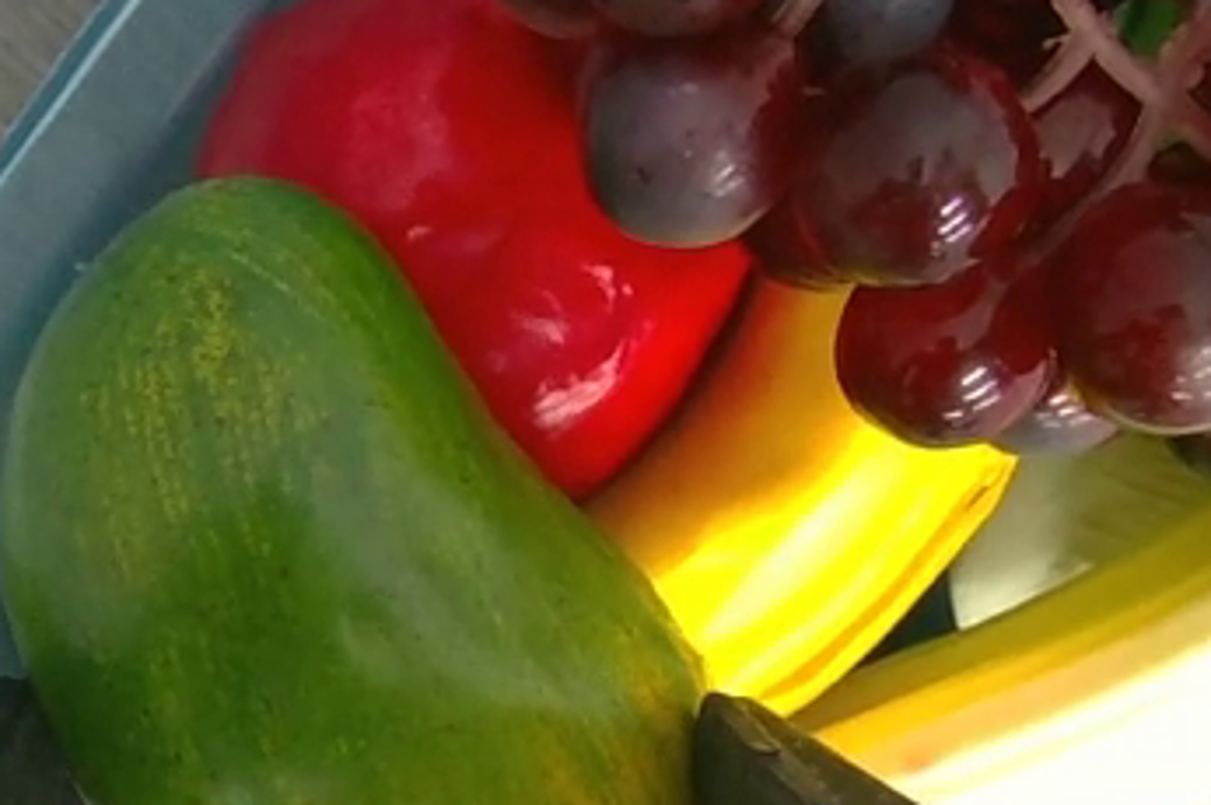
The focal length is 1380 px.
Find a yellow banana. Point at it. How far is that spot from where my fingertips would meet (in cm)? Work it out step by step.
Where the fingertips would meet: pixel (374, 719), depth ≈ 14.9 cm
Yellow banana: pixel (789, 526), depth ≈ 17.5 cm
Forward = object depth − fingertip depth = 17.5 − 14.9 = 2.6 cm
Right of the fingertips ≈ 5.2 cm
Down from the fingertips ≈ -2.1 cm
Total distance = √(forward² + right² + down²) = √(2.6² + 5.2² + (-2.1)²) = 6.2 cm
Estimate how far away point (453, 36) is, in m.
0.154
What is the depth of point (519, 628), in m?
0.128
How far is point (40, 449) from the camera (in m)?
0.131
